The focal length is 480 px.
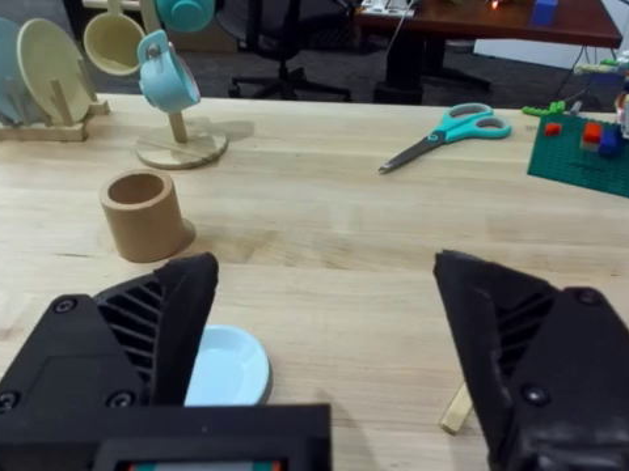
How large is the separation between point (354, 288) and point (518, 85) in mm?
2766

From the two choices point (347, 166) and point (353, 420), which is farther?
point (347, 166)

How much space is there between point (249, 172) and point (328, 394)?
273 millimetres

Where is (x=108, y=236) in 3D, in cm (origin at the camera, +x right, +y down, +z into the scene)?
(-18.5, 0.0, 43.4)

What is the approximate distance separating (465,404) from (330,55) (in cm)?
292.2

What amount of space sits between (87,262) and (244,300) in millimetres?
144

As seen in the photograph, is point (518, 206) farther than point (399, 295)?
Yes

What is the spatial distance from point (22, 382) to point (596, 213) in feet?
1.588

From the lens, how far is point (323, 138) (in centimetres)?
56.5

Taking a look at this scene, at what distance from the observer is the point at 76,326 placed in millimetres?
133

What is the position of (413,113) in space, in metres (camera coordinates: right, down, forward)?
(0.127, -0.158, 0.615)

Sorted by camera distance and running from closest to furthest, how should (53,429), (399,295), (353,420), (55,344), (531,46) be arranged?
(53,429) < (55,344) < (353,420) < (399,295) < (531,46)

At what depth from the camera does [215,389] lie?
31.4 cm

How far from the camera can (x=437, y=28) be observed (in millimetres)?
1248

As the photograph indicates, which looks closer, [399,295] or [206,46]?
[399,295]

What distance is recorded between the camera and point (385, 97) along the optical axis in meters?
1.456

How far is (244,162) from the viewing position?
525 mm

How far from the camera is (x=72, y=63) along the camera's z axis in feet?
1.856

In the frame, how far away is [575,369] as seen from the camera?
0.370 ft

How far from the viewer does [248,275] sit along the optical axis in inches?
15.60

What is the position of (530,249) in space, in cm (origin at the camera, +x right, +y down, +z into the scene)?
(18.9, 1.2, 41.8)

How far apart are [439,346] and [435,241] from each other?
0.374 ft

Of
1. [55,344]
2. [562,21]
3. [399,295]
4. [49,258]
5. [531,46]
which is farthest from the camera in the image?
[531,46]
